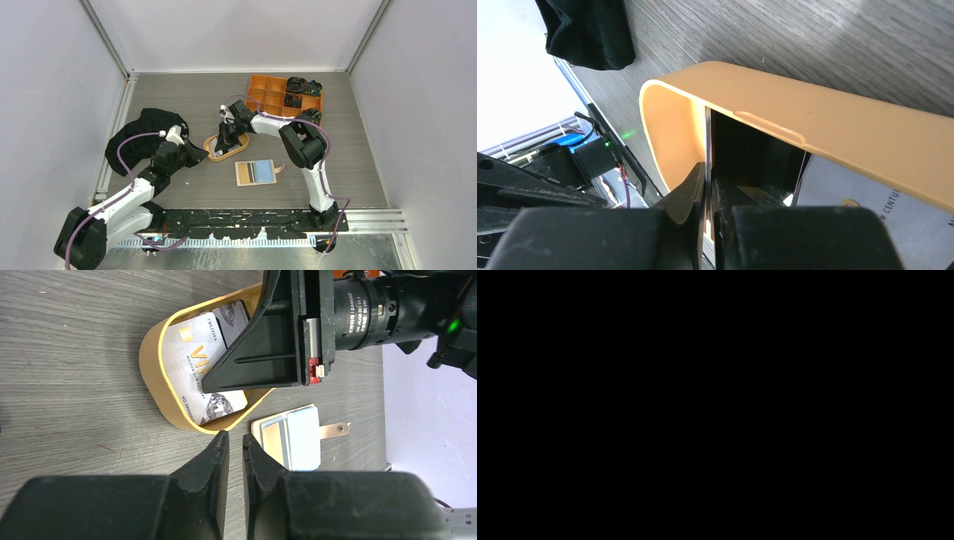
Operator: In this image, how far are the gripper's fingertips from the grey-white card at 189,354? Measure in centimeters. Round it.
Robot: 9 cm.
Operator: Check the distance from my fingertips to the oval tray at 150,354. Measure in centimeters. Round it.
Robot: 8 cm.
